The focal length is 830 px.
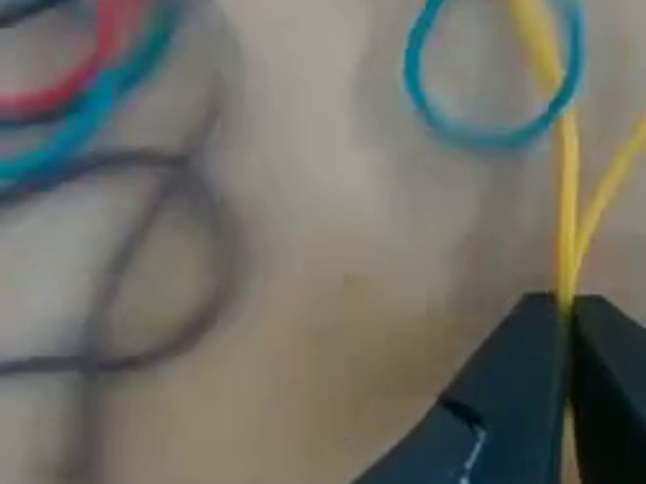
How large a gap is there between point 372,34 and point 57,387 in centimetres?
6.2

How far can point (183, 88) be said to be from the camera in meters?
0.118

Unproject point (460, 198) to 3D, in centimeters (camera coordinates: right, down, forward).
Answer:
(1.9, -0.6, 11.1)

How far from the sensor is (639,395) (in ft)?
0.243

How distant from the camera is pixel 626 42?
0.108m

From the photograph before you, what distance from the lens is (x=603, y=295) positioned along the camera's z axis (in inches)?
3.94

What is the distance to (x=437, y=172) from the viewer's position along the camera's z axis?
0.112 m

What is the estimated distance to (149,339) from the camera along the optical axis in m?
0.117

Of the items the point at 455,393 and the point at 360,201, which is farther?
the point at 360,201

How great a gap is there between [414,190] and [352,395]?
0.093 feet

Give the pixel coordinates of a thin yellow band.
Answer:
[637,101]

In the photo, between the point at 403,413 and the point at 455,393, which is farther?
the point at 403,413

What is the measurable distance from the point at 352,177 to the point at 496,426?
0.170ft

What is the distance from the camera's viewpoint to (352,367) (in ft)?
0.371

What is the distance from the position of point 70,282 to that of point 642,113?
0.261 feet

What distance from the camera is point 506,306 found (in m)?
0.110

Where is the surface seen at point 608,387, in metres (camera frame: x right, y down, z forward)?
(0.028, 0.015, 0.080)
